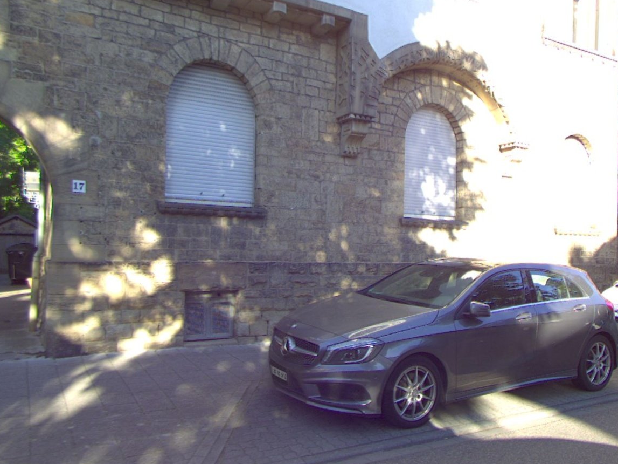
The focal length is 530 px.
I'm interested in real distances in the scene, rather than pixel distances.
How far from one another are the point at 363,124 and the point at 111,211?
14.2ft

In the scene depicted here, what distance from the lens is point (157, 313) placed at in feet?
23.8

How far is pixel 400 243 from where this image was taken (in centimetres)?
939

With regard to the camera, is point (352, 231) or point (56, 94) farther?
point (352, 231)

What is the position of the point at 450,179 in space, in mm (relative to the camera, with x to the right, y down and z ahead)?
(2721, -968, 10168)

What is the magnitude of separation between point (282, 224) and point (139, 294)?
7.69 ft

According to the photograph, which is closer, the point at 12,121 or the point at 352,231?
the point at 12,121

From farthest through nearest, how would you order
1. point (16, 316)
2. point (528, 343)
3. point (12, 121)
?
point (16, 316), point (12, 121), point (528, 343)

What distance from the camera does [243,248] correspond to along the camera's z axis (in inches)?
313

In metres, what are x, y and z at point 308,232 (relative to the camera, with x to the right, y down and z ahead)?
(0.00, 0.01, 8.46)

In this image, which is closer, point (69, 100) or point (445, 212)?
point (69, 100)

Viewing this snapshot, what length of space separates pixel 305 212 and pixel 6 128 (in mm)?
4190

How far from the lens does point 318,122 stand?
8.59 meters

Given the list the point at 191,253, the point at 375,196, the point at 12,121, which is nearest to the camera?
the point at 12,121

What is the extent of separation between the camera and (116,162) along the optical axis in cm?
708

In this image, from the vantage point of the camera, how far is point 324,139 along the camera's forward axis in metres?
8.66

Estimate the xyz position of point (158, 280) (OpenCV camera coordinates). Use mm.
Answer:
(-2052, 641, 7295)

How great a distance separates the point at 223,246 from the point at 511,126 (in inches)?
238

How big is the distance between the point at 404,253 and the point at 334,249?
4.79 ft

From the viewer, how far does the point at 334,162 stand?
8.68 meters

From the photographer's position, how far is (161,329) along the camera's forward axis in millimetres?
7331

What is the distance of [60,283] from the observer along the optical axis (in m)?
6.70

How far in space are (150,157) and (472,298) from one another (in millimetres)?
4631
